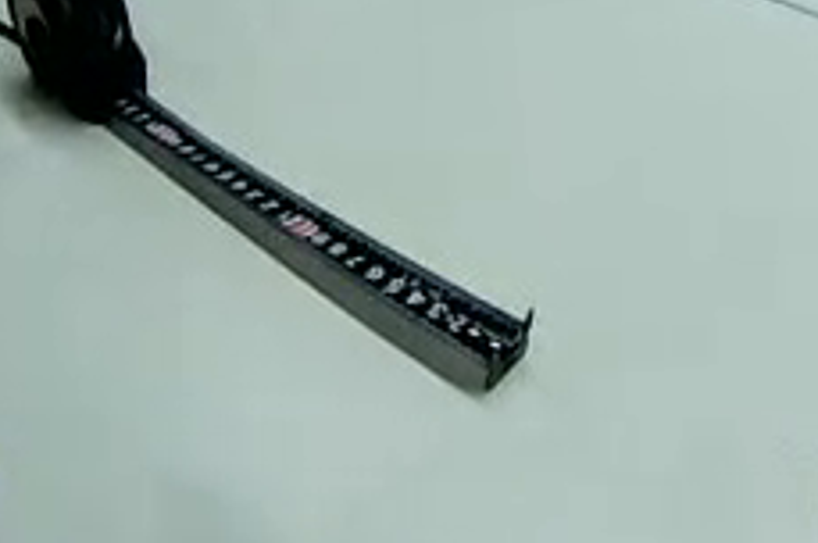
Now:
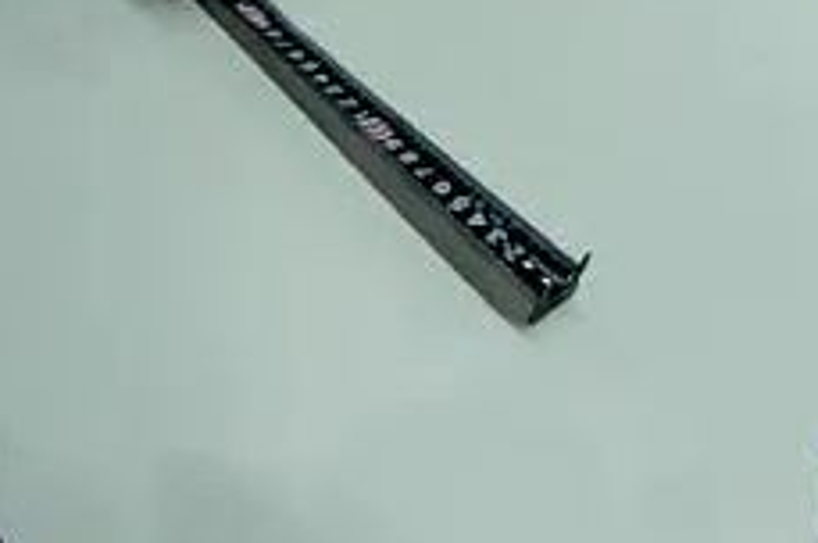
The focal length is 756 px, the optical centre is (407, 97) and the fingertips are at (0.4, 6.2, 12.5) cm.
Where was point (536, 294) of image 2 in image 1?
[487, 360]
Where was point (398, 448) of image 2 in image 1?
[375, 532]
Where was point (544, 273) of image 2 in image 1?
[491, 337]
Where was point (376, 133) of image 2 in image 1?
[302, 231]
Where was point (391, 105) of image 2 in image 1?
[312, 201]
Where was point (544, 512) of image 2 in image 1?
out of view
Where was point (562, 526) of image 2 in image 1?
out of view
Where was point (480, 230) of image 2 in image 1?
[420, 307]
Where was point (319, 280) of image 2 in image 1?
[268, 383]
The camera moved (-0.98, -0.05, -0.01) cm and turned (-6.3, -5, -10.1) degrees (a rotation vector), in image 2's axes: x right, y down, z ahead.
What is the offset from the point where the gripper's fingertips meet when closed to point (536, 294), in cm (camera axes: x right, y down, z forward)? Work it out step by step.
Match in image 1: (487, 360)
Lens distortion: too large to triangulate
Estimated depth: about 25.1 cm
Right of the camera: about 4.5 cm
Down from the camera: about 6.8 cm
From the fingertips = (right, down, depth) - fingertips = (4.5, 6.8, 25.1) - (0.4, 6.2, 12.5) = (4.1, 0.6, 12.6) cm
If I closed now, would that point be between the fingertips? no
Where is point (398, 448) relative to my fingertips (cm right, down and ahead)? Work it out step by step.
Match in image 1: (375, 532)
Lens distortion: too large to triangulate
Estimated depth: about 22.0 cm
Right of the camera: about -0.3 cm
Down from the camera: about 11.1 cm
From the fingertips = (right, down, depth) - fingertips = (-0.3, 11.1, 22.0) - (0.4, 6.2, 12.5) = (-0.7, 4.9, 9.5) cm
If I closed now, would that point be between the fingertips? no
